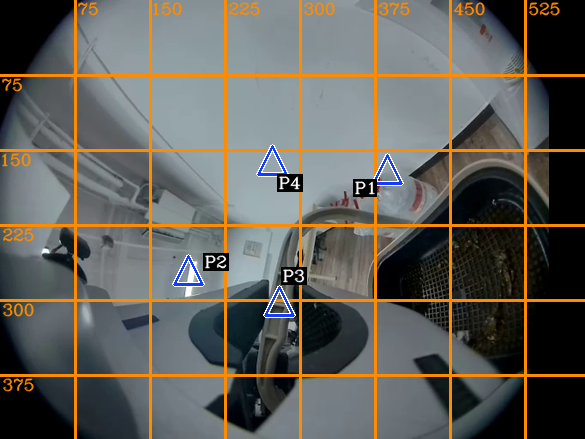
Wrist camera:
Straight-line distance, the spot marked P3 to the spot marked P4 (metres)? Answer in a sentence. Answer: Taking depth into account, the spot marked P3 and the spot marked P4 are 0.99m apart.
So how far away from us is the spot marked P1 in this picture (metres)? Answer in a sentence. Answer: Measured from the camera, the spot marked P1 is 0.74m away.
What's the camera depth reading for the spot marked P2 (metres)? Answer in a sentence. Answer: The spot marked P2 is at a depth of 2.56m.
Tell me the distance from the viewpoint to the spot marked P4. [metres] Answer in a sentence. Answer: The photo places the spot marked P4 at a depth of 0.95m.
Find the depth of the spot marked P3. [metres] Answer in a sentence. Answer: By my estimate, the spot marked P3 is 0.10m from the camera.
